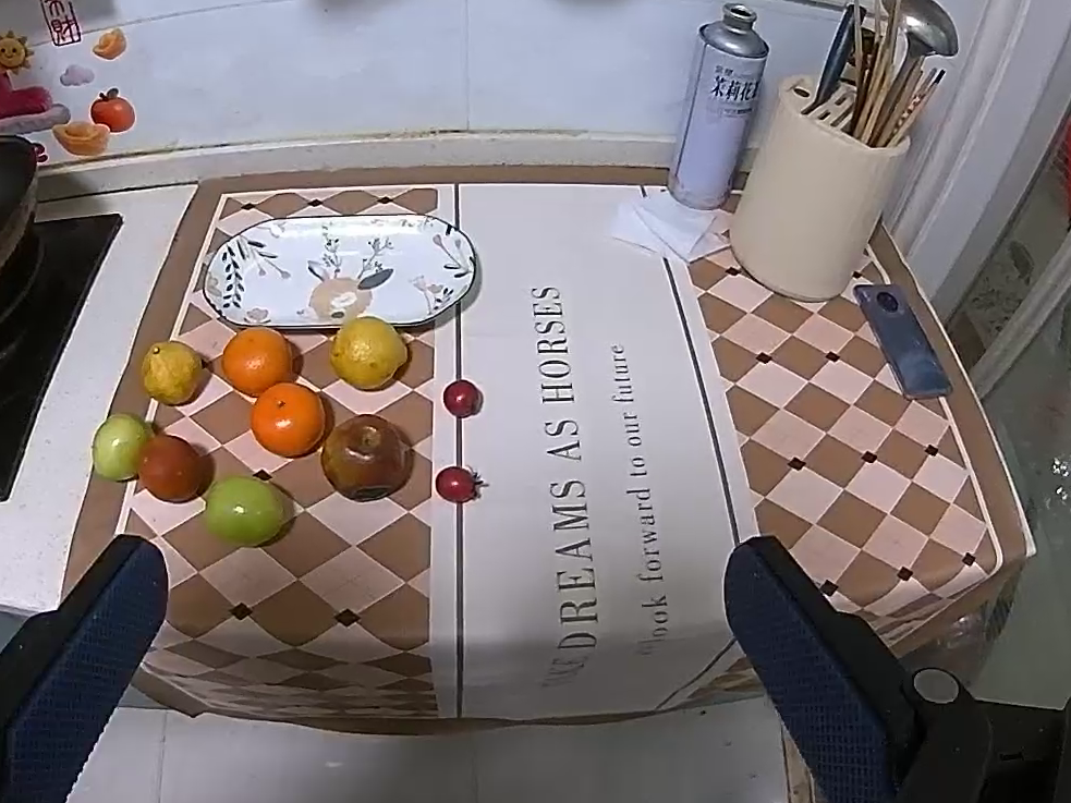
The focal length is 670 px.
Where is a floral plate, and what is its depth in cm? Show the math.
Position in the image: (295, 274)
Opposite edges: (203, 276), (476, 268)
Span in pixels = sqrt((476 - 203)^2 + (276 - 268)^2) = 273 px
Real span: about 28.0 cm
Distance = focal length * real span / span in pixels = 670 * 28.0 / 273 = 68.7 cm
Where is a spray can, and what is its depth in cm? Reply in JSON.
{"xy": [731, 52], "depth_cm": 59.2}
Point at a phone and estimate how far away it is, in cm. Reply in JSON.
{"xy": [907, 348], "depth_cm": 59.2}
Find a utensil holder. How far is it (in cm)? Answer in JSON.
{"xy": [816, 190], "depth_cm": 55.2}
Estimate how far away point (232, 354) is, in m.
0.574
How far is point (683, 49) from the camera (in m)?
0.677
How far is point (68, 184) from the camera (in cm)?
79.7
